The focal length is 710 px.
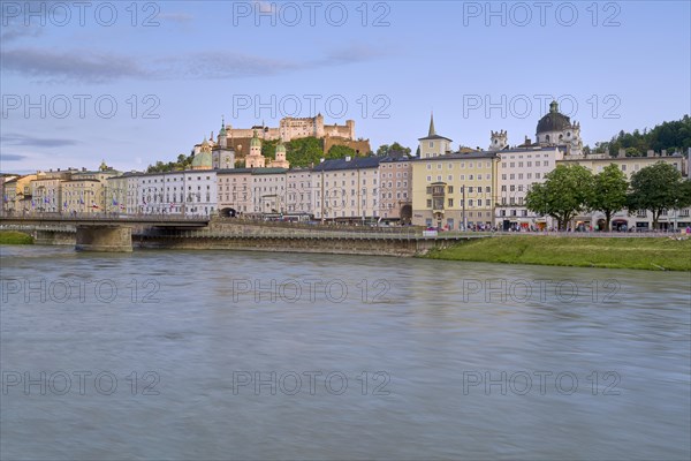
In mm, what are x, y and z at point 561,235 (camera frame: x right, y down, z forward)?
(20718, 497, 68438)

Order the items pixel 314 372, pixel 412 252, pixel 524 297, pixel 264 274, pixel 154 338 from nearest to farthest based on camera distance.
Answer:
pixel 314 372
pixel 154 338
pixel 524 297
pixel 264 274
pixel 412 252

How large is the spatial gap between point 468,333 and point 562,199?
55.3 metres

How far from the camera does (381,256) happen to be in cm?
7775

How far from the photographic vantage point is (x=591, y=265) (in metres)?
59.1

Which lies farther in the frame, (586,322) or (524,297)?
(524,297)

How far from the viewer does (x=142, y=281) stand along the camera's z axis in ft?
154

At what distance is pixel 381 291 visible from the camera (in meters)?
41.8

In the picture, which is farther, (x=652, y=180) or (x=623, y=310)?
(x=652, y=180)

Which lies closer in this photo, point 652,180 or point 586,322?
point 586,322

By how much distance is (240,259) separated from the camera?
241 ft

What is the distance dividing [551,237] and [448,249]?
33.6 ft

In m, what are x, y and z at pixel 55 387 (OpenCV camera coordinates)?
(-7.61, 4.13, 18.73)

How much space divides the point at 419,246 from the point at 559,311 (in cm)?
4251

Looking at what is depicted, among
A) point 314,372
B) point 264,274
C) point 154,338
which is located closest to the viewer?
point 314,372

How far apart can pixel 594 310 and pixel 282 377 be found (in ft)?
62.9

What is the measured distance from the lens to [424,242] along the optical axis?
75.6 metres

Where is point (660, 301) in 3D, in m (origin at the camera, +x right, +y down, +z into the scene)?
(16.27, 3.66, 36.84)

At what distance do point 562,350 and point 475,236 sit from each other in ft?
165

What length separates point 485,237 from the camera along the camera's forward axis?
239 feet

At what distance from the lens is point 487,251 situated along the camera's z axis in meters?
68.0

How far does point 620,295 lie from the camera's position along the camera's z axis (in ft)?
129

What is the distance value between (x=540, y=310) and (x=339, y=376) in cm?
1640
